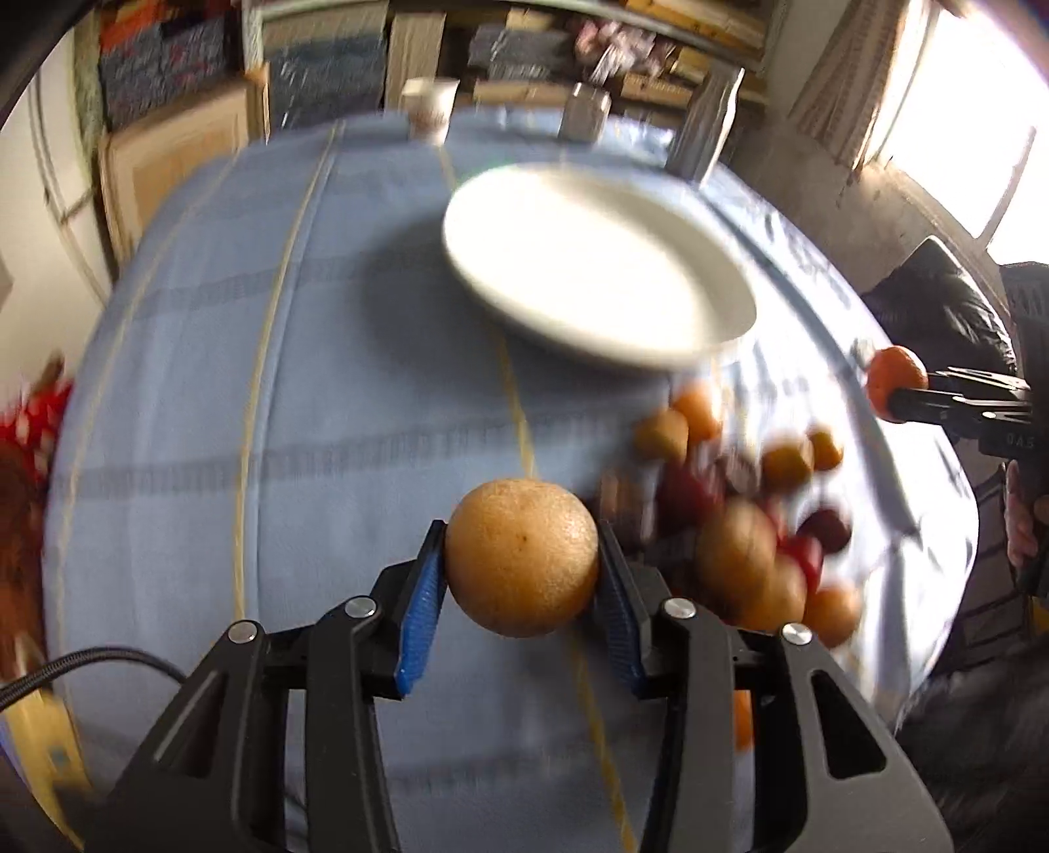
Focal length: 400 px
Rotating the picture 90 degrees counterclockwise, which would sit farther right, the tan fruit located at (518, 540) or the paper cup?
The tan fruit

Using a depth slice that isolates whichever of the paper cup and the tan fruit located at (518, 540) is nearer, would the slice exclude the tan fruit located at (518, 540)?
No

